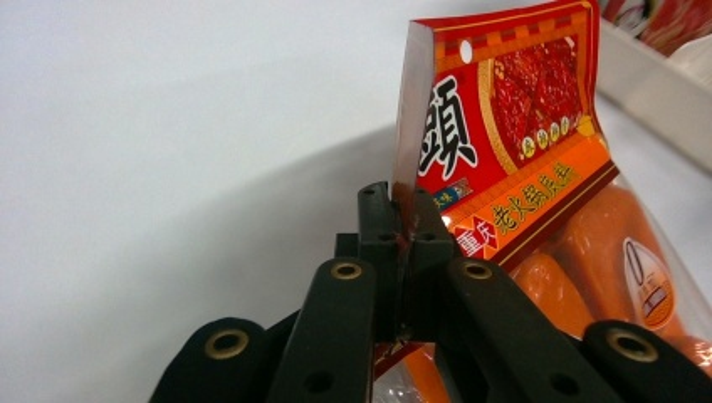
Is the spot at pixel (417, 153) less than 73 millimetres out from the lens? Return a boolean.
false
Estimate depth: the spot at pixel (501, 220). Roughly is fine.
118 millimetres.
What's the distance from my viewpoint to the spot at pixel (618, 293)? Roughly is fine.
Approximately 135 millimetres.
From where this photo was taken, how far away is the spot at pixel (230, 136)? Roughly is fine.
216 millimetres or so.
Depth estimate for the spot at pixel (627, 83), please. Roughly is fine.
Close to 309 millimetres.
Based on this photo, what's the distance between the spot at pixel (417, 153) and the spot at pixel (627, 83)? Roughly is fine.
Roughly 313 millimetres.
